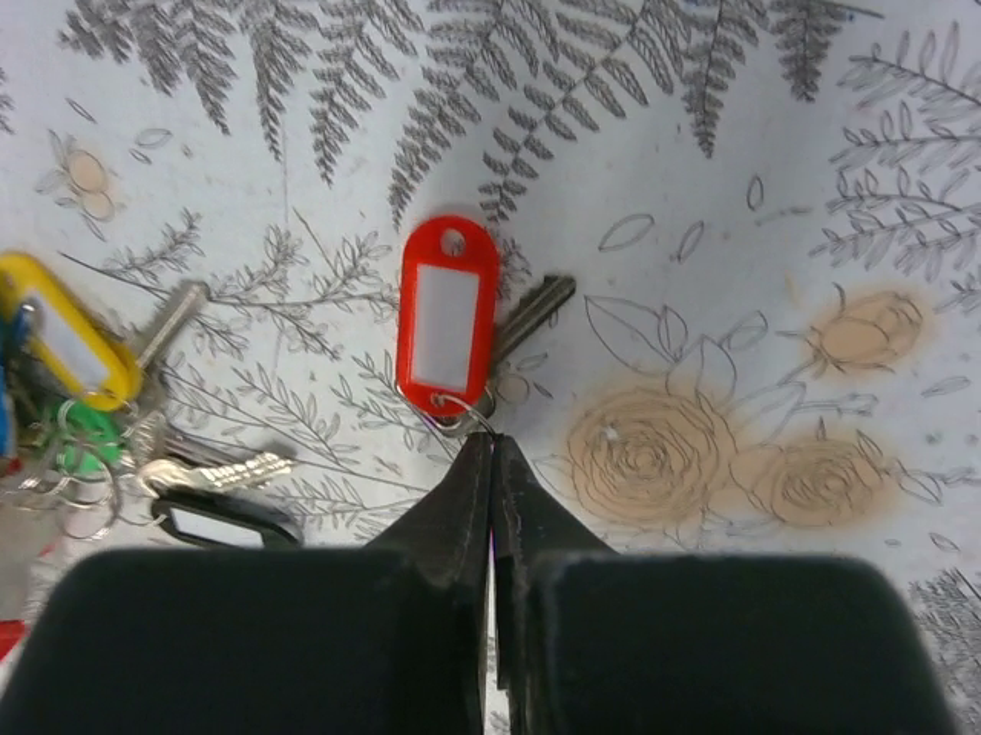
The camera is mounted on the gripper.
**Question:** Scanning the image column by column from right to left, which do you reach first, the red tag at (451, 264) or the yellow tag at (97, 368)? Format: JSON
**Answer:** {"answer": "the red tag"}

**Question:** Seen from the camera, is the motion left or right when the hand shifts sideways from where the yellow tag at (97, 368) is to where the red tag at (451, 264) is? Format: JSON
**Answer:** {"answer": "right"}

